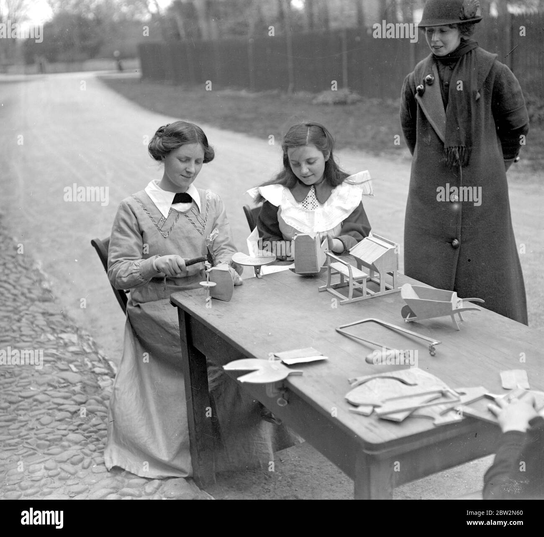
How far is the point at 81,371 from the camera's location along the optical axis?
408cm

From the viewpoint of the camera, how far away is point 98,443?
3.22m

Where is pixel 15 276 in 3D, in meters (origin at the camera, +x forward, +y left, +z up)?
(5.93, 2.32, -0.08)

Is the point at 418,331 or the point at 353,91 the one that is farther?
the point at 353,91

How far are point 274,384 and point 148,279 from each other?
1075 mm

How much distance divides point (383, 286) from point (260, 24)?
4.24 m

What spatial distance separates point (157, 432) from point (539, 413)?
1.81 m

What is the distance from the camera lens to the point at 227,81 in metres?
6.52

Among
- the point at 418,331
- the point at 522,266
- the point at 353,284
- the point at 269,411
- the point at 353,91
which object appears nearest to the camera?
the point at 418,331

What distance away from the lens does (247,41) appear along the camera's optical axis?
6004 millimetres

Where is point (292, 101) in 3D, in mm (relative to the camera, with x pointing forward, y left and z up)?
(7516, -237, 1912)

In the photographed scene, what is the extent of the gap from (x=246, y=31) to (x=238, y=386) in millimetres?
4036

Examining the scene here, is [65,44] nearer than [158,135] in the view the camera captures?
No

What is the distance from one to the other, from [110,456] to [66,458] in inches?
9.9

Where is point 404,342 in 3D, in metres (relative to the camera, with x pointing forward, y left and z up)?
(2.07, -0.42, -0.23)

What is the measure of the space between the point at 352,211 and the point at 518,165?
515cm

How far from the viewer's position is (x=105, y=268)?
3074mm

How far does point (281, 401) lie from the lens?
1.91 m

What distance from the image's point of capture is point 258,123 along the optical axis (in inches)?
313

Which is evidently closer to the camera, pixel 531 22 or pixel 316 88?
pixel 531 22

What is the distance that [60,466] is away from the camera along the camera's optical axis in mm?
3039

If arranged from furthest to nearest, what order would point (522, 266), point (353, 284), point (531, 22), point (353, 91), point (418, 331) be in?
point (353, 91) → point (522, 266) → point (531, 22) → point (353, 284) → point (418, 331)

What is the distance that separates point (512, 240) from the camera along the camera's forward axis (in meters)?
3.18
